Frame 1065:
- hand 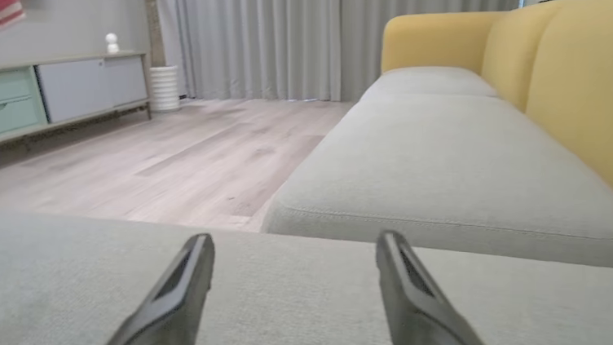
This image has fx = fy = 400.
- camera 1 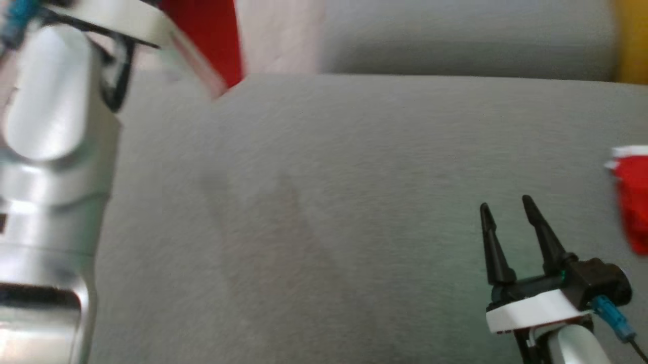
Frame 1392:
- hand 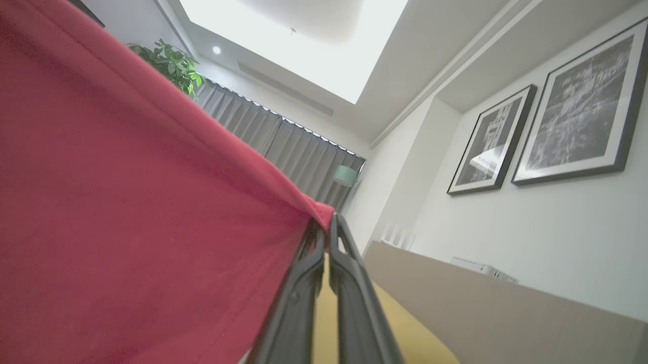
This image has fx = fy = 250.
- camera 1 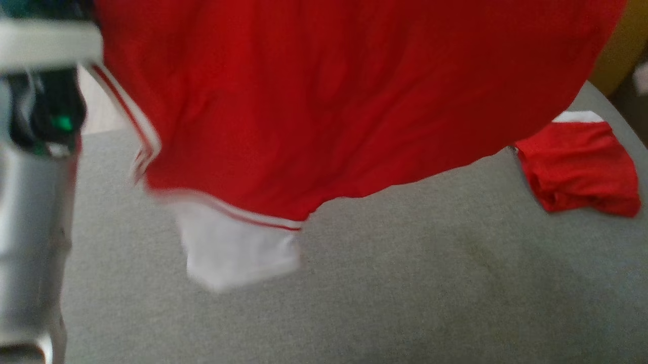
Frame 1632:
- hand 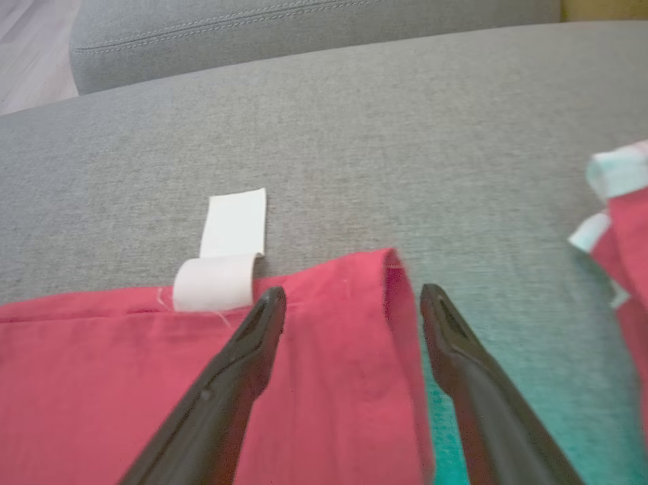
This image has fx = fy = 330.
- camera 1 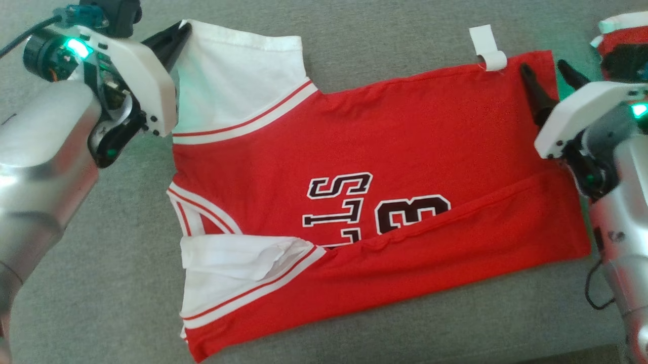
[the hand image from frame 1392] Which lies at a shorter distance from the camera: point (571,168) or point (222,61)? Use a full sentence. Out of point (571,168) and point (222,61), closest to the camera is point (571,168).
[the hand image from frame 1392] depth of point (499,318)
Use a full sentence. Point (499,318) sits 0.60 metres from the camera.
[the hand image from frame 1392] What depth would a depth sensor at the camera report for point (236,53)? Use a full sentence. The camera sees point (236,53) at a depth of 3.32 metres.
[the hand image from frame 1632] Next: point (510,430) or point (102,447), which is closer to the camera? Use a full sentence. Of point (102,447) and point (510,430), the one nearer the lens is point (510,430).
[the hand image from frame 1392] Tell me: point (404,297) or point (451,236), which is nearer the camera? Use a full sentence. Weighing point (404,297) against point (451,236) for camera distance, the nearer is point (404,297).
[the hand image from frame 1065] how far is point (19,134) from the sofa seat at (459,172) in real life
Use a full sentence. The actual distance between the sofa seat at (459,172) and point (19,134) is close to 2.25 metres.
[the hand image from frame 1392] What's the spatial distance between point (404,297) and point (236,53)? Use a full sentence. A straight line from point (404,297) to point (236,53) would be 3.64 metres long.
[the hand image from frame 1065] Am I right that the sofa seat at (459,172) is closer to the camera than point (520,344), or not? no
